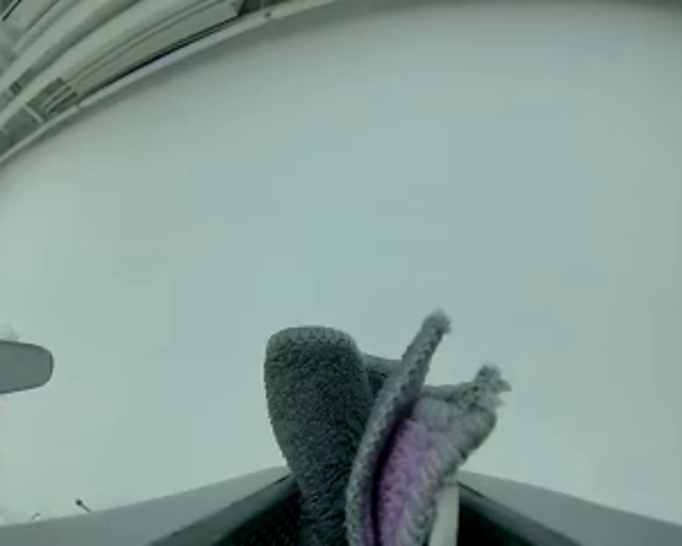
How much distance separates the camera from point (576,73), in cm? Roughly is fine. Just the number.
Answer: 77
Measure how far point (146,37) and point (180,69) are from each other. Use cm. Roughly is fine. Just the number.
Answer: 27
is point (146,37) more distant from the lens than point (383,326)
Answer: yes
I want the one farther from the camera, point (119,201) or point (619,242).
Answer: point (119,201)
Is point (119,164) more distant from the camera than 180 centimeters?
Answer: no
Find the depth of point (180,69). Use cm. Roughly is fine. Just the number.
Answer: 147
